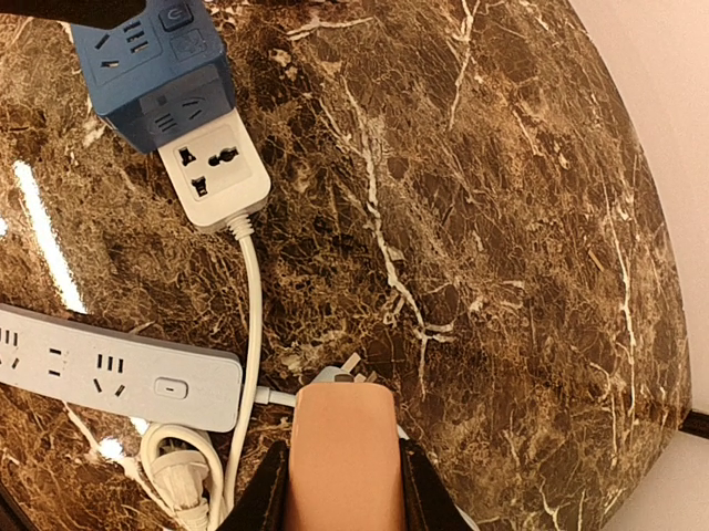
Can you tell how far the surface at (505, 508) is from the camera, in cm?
27.8cm

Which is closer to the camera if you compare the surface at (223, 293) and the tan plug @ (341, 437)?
the tan plug @ (341, 437)

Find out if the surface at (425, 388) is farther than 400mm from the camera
no

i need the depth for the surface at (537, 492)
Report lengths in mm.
289mm

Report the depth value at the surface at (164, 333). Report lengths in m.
0.208m

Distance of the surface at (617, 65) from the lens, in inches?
13.3in

